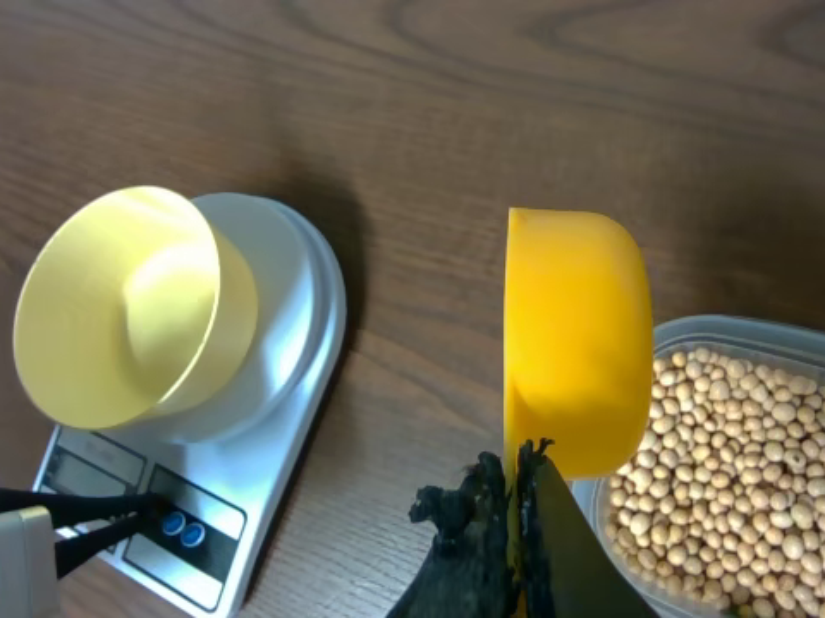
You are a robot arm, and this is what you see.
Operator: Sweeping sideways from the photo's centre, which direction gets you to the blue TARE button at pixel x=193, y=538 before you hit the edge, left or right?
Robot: left
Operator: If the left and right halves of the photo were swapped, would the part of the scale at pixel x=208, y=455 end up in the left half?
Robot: no
